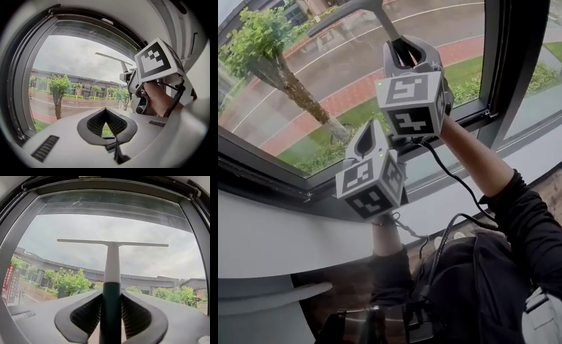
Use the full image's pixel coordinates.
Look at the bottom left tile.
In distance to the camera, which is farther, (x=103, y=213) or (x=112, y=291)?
(x=103, y=213)

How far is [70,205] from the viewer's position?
0.291 meters

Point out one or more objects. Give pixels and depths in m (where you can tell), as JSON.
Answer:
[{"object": "window glass", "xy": [79, 227]}, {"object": "squeegee", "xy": [112, 263], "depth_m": 0.117}, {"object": "long thin blade", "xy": [112, 243], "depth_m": 0.138}]

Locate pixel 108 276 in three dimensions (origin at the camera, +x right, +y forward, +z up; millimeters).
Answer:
(4, 107, -22)

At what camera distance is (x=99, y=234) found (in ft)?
0.791

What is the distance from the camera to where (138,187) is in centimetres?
23.5

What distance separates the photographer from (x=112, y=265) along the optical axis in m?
0.115

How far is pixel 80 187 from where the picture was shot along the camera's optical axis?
284 millimetres

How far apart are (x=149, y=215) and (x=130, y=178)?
144mm

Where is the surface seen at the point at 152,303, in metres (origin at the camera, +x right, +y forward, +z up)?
(0.042, 0.065, -0.041)

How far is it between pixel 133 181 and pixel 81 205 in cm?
21.4

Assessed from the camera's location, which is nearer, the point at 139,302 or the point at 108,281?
the point at 139,302

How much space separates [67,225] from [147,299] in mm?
306

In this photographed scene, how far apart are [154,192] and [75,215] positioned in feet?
1.109

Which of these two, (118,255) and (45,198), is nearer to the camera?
(118,255)

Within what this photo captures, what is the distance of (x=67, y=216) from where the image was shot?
0.919ft

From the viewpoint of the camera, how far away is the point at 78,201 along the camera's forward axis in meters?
0.290

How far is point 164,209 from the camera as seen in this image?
0.239 meters
